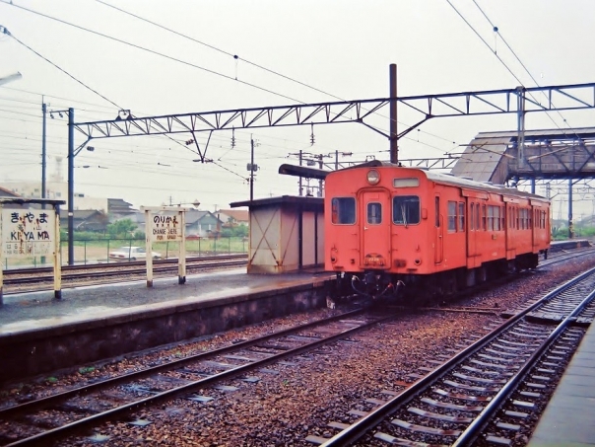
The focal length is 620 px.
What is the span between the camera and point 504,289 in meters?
18.1

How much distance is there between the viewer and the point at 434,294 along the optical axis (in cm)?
1468

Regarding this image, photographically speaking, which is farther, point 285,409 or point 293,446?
point 285,409

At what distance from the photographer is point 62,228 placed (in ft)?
152

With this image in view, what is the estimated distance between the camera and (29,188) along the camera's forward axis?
202 ft

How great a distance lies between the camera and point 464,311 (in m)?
13.7

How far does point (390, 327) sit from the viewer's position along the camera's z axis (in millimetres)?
11786

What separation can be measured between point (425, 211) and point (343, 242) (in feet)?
6.73

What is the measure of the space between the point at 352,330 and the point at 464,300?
18.6 ft

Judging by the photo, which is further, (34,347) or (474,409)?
(34,347)

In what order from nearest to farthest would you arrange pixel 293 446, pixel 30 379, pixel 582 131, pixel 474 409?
pixel 293 446
pixel 474 409
pixel 30 379
pixel 582 131

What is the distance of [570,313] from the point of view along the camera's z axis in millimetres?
12925

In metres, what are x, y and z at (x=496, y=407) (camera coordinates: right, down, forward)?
(2.09, 1.92, 6.54)

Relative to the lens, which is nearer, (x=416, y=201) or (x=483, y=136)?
(x=416, y=201)

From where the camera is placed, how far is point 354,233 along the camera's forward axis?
549 inches

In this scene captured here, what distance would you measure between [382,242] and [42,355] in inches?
300

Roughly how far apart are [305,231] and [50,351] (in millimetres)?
10556

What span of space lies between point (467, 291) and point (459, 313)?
3.53 meters

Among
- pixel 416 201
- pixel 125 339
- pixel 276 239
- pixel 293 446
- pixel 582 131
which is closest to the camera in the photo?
pixel 293 446

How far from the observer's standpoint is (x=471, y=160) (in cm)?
3475

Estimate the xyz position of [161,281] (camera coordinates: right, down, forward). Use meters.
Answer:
(-3.28, 1.40, 15.03)

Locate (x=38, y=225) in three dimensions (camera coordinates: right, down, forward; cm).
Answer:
(-449, 3, 1088)

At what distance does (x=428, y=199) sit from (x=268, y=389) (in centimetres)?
690
